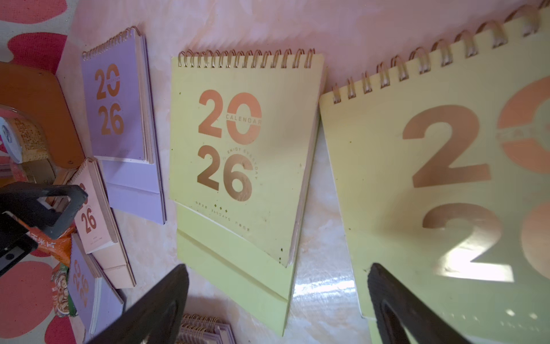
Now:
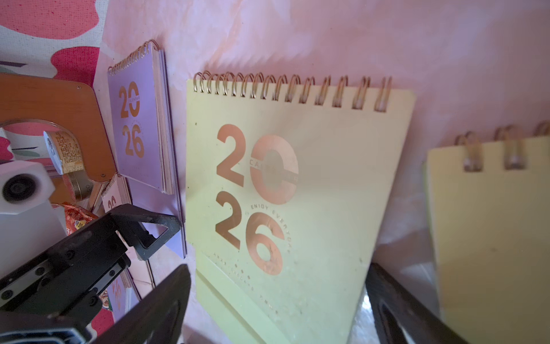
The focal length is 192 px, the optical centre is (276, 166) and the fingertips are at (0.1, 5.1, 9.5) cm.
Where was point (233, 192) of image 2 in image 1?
[212, 144]
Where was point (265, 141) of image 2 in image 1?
[238, 98]
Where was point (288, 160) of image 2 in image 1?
[255, 109]
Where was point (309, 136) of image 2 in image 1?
[268, 89]
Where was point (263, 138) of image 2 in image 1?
[236, 96]
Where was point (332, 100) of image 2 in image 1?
[281, 63]
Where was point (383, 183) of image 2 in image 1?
[309, 113]
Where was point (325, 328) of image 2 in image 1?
[281, 226]
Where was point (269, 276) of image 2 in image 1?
[242, 203]
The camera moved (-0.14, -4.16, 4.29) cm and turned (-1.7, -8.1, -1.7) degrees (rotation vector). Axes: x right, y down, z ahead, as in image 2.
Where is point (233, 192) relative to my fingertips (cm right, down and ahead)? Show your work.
Same point in image 1: (212, 144)
Lens distortion: small
Without the rotation = (212, 144) rotated by (1.7, 8.1, 1.7) degrees = (242, 138)
Parallax in y = 138 − 192 = -54 px
Pixels from centre = 138 − 166 = -28 px
Depth = (focal length × move down − pixels from centre × move ahead) / parallax = (192 × (-4.16) − (-28) × 4.29) / (-54) = (-798.72 − (-120.12)) / (-54) = -678.6 / (-54) = 12.6 cm
Right of the camera = (x − centre x) × depth / focal length = (233 − 276) × 12.6 / 192 = -2.8 cm
Down from the camera = (y − centre y) × depth / focal length = (192 − 166) × 12.6 / 192 = 1.7 cm
From the fingertips = (right, down, depth) − fingertips = (-2.8, 1.7, 12.6) − (0.1, 5.1, 9.5) = (-2.9, -3.4, 3.1) cm
If I closed now, would that point be between the fingertips? no
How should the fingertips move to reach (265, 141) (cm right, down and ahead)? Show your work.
Same point in image 1: (238, 98)
Lens distortion: small, but non-square pixels can throw off triangulation
Depth ≈ 11.0 cm
Right of the camera = (x − centre x) × depth / focal length = (265 − 276) × 11.0 / 192 = -0.6 cm
Down from the camera = (y − centre y) × depth / focal length = (141 − 166) × 11.0 / 192 = -1.4 cm
From the fingertips = (right, down, depth) − fingertips = (-0.6, -1.4, 11.0) − (0.1, 5.1, 9.5) = (-0.7, -6.5, 1.5) cm
If I closed now, would that point be between the fingertips? no
